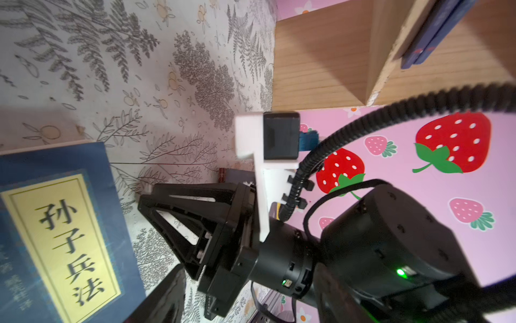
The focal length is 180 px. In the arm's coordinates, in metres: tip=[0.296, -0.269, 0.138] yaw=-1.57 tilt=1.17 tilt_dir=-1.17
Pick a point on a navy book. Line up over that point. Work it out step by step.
Navy book: at (70, 278)
Where the gripper would land: (114, 228)
Error right in the image: about -0.029 m
Error up in the image: about -0.022 m
Image right, in the arm's axes = (cos(yaw), sin(yaw)) = (cos(-1.57), sin(-1.57)) = (0.001, -1.000)
Image up, in the arm's axes = (-sin(yaw), cos(yaw)) = (1.000, 0.001)
Move = error right * image right + error up * image up = -0.029 * (0.001, -1.000) + (-0.022) * (1.000, 0.001) = (-0.022, 0.029) m
New position = tip + move = (0.296, -0.269) + (-0.022, 0.029) = (0.274, -0.240) m
Length of the move = sqrt((-0.022)^2 + 0.029^2) = 0.036 m
Lined up already (within 0.02 m)? 0.036 >= 0.02, so no
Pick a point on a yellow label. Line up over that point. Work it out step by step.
Yellow label: at (49, 207)
Where the gripper would land: (114, 228)
Error right in the image: about -0.035 m
Error up in the image: about 0.026 m
Image right, in the arm's axes = (cos(yaw), sin(yaw)) = (cos(-1.57), sin(-1.57)) = (0.001, -1.000)
Image up, in the arm's axes = (-sin(yaw), cos(yaw)) = (1.000, 0.001)
Move = error right * image right + error up * image up = -0.035 * (0.001, -1.000) + 0.026 * (1.000, 0.001) = (0.026, 0.035) m
New position = tip + move = (0.296, -0.269) + (0.026, 0.035) = (0.322, -0.234) m
Length of the move = sqrt(0.026^2 + 0.035^2) = 0.044 m
Lined up already (within 0.02 m)? 0.044 >= 0.02, so no
